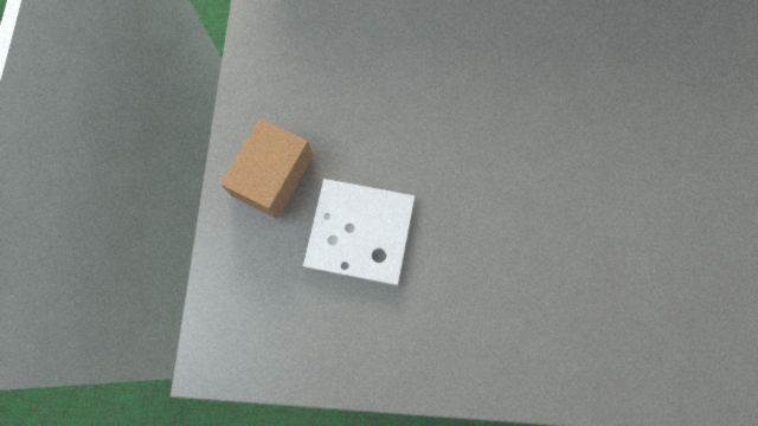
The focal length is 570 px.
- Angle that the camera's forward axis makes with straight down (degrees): 15
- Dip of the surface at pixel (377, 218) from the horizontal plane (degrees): 0
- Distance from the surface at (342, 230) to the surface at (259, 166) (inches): 5.9
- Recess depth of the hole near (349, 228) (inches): 0.3
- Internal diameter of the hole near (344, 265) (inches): 0.5
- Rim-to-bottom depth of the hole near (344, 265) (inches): 0.5
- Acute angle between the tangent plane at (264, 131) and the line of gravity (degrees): 90
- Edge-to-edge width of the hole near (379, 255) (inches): 0.9
